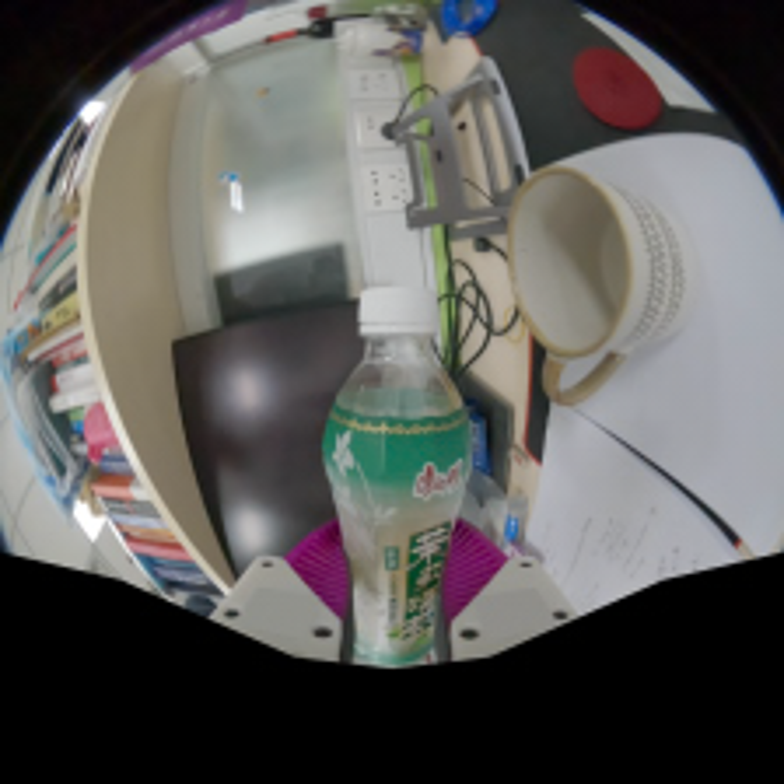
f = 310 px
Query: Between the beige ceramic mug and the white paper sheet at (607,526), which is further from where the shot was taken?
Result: When the white paper sheet at (607,526) and the beige ceramic mug are compared by camera distance, the farther is the white paper sheet.
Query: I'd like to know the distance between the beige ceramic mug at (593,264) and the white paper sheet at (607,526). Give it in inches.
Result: A string stretched from the beige ceramic mug at (593,264) to the white paper sheet at (607,526) would measure 8.2 inches.
